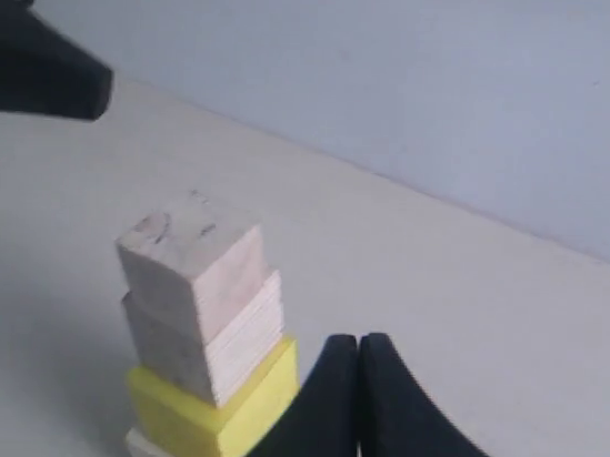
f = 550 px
Teleop here, how wide is the small cube located at [193, 263] so I can set the jaws?
=> About 5.6 centimetres
Guess how far the yellow cube located at [209, 437] is from the lens.
=> About 25.6 centimetres
Report the depth value at the small cube located at [193, 263].
=> About 20.6 centimetres
